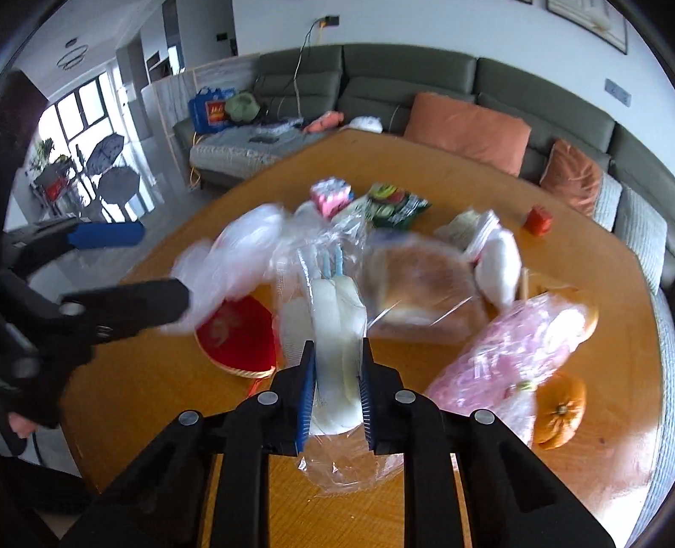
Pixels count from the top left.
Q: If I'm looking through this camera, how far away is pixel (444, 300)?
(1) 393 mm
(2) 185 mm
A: (2)
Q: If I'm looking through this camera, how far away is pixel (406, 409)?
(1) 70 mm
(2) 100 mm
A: (1)
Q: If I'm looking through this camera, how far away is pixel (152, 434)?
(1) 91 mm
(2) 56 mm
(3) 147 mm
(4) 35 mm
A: (3)
